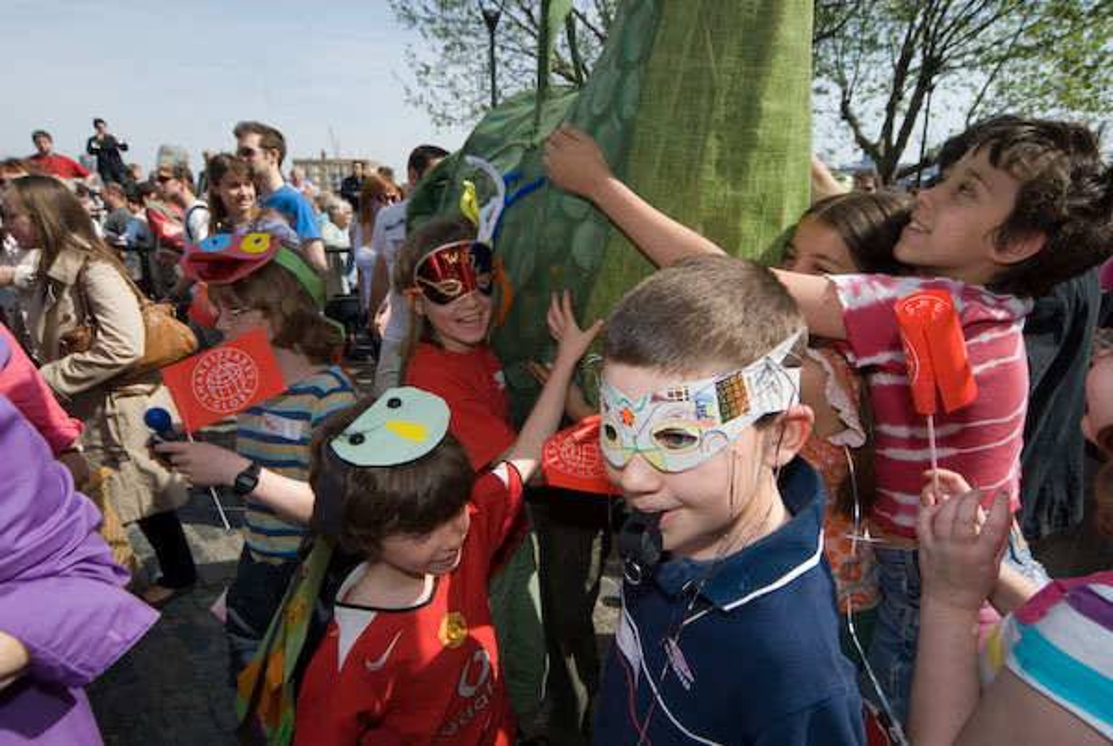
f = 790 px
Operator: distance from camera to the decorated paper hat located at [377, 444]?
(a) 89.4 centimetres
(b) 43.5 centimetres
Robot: a
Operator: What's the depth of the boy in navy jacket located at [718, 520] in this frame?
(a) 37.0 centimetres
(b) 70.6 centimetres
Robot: b
